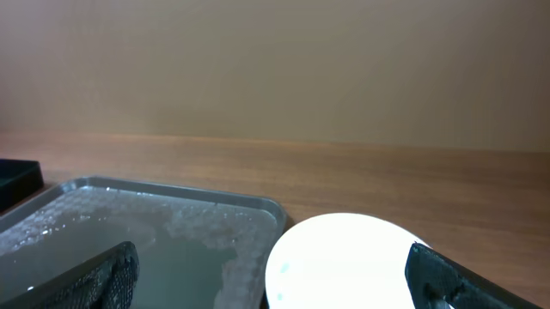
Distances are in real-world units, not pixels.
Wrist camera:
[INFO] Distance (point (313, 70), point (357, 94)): 103 mm
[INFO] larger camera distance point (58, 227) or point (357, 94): Point (357, 94)
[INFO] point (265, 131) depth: 642 mm
